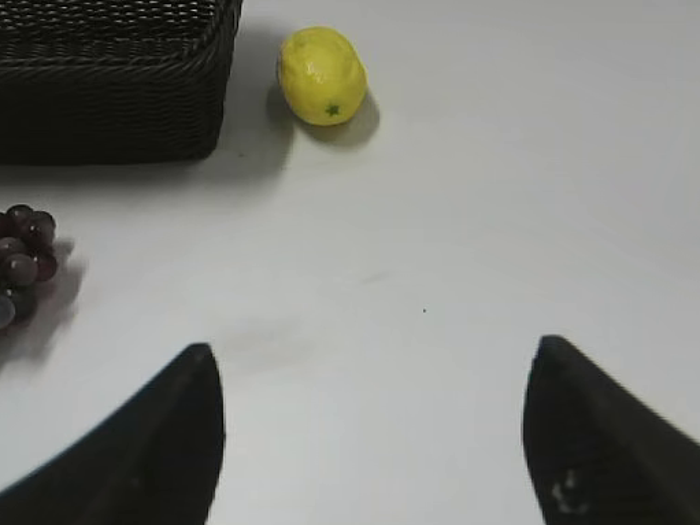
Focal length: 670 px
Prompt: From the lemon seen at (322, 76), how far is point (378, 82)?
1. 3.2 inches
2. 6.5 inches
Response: 1

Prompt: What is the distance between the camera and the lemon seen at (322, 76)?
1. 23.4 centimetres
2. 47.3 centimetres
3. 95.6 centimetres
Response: 2

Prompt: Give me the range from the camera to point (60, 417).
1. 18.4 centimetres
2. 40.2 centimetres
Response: 2

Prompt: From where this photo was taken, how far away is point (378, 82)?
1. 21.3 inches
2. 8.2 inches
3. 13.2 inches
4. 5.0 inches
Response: 1

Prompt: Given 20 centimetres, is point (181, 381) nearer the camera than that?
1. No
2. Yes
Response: 2

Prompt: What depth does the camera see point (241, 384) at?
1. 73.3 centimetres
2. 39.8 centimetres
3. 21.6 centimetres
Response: 2

